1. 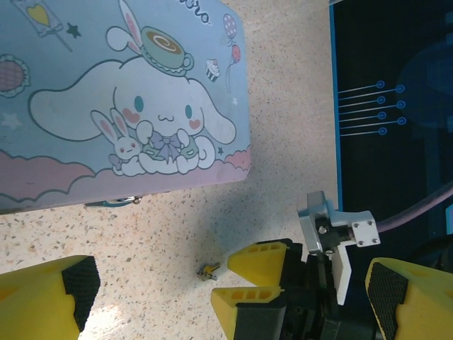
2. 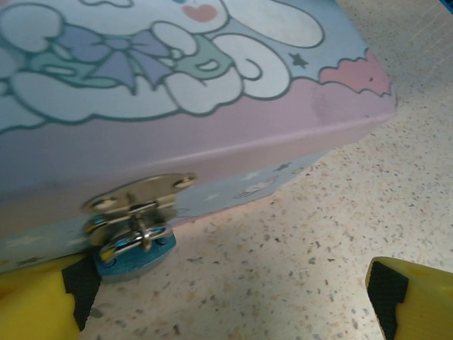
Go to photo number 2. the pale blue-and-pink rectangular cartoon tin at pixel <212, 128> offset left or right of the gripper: 4 millimetres to the left.
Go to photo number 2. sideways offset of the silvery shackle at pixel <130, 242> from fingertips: 31 millimetres to the left.
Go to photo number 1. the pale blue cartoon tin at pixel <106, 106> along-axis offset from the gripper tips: 57 millimetres.
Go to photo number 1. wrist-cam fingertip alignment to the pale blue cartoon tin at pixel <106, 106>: 58 millimetres to the left, 41 millimetres up.
